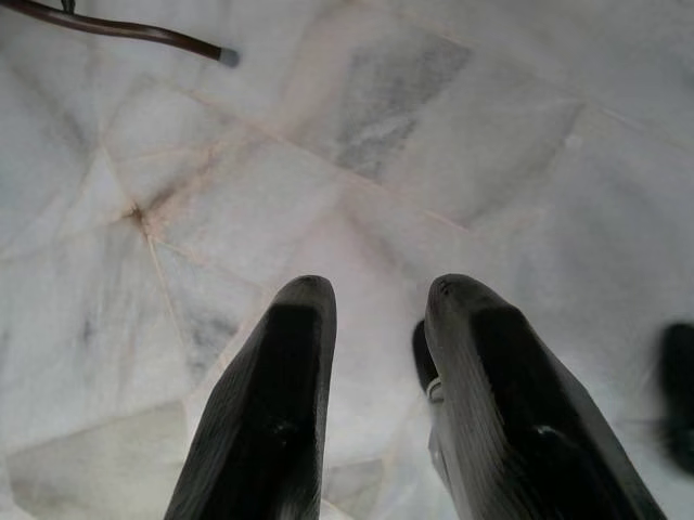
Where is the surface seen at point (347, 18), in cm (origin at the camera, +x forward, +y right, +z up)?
(72.9, -0.4, 40.0)

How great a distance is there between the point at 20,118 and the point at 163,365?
0.564 meters

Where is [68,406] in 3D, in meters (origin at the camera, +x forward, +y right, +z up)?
(0.766, -0.490, -0.257)

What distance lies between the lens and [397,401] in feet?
2.163

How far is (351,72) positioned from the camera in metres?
0.718

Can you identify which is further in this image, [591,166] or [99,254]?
[99,254]

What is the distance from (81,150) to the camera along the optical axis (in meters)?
0.813

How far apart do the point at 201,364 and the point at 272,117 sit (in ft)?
1.400

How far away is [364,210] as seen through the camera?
27.40 inches

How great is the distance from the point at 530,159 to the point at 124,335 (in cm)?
72.1

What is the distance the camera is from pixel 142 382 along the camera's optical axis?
29.29 inches

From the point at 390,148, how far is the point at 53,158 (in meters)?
0.633

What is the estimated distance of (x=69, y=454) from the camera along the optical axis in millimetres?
761

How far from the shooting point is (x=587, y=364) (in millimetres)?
628

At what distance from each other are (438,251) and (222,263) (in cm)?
35.0

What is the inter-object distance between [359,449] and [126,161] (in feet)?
2.070

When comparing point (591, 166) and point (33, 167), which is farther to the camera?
point (33, 167)

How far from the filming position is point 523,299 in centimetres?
64.7

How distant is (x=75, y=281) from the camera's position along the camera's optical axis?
780mm

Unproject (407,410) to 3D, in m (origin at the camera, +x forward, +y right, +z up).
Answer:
(0.656, 0.085, -0.224)
